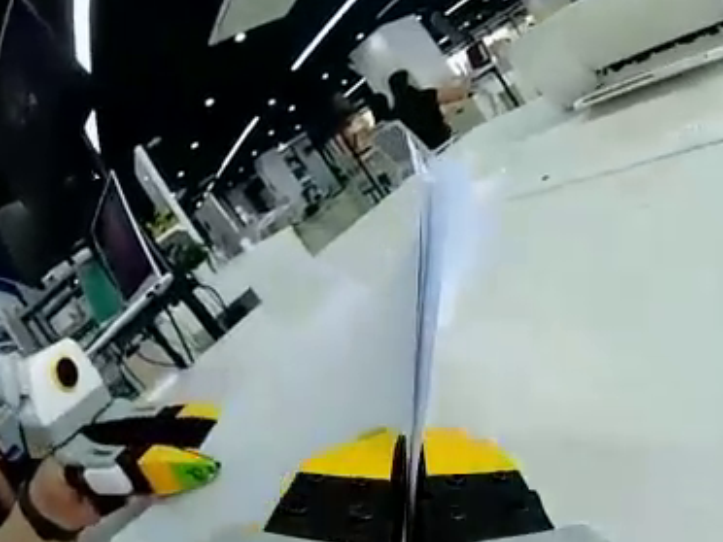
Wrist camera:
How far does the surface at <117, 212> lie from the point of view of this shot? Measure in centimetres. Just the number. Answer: 75.4
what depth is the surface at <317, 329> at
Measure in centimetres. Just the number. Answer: 40.9
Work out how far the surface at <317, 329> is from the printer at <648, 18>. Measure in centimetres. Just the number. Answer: 58.8
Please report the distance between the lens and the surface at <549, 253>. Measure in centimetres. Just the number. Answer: 24.6
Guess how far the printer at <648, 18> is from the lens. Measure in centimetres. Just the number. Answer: 37.6
